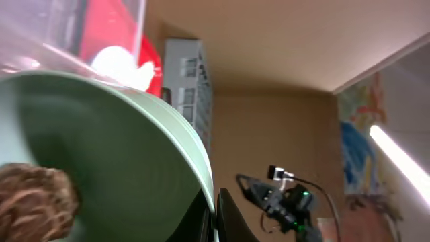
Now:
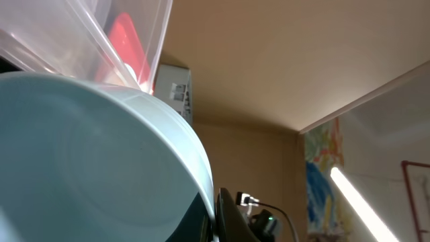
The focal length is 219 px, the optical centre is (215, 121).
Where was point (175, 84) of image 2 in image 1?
[184, 59]
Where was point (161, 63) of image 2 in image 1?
[167, 37]
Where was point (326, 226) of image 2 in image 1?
[367, 186]
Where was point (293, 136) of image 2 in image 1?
[325, 97]
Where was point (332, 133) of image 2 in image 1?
[370, 89]
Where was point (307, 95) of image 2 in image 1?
[338, 50]
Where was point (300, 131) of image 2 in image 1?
[333, 92]
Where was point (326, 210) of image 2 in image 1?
[365, 170]
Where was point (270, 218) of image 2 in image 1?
[305, 193]
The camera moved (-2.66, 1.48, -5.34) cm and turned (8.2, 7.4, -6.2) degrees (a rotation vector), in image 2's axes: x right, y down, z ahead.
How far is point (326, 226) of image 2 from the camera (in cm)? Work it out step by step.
In image 1: (367, 186)
Lens distortion: small
Corrected for the turn = (367, 186) rotated by (-8.2, -7.4, 6.2) degrees = (326, 230)
Disparity in y = 230 - 226 = 4 px, too small to triangulate
Depth ≈ 232.8 cm
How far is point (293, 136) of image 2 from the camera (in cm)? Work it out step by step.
In image 1: (325, 97)
Lens distortion: small
Corrected for the turn = (325, 97) rotated by (-8.2, -7.4, 6.2) degrees = (292, 139)
Disparity in y = 139 - 136 = 3 px, too small to triangulate
Depth ≈ 127.2 cm
